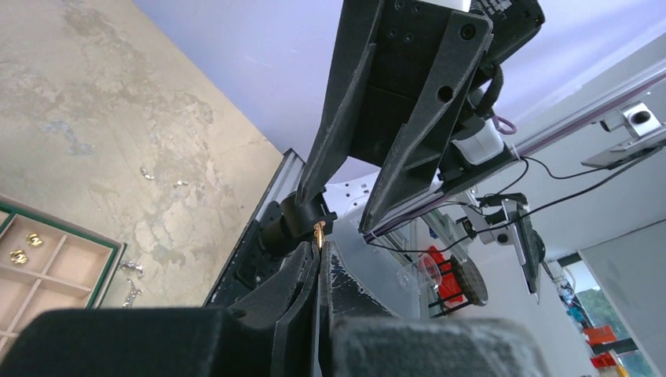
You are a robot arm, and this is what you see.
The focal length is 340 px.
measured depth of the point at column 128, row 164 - 473 mm
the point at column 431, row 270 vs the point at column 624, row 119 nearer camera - The point at column 624, row 119
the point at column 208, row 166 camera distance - 594 mm
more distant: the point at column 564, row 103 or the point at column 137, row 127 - The point at column 564, row 103
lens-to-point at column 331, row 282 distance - 94 mm
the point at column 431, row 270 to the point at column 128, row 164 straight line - 906 mm
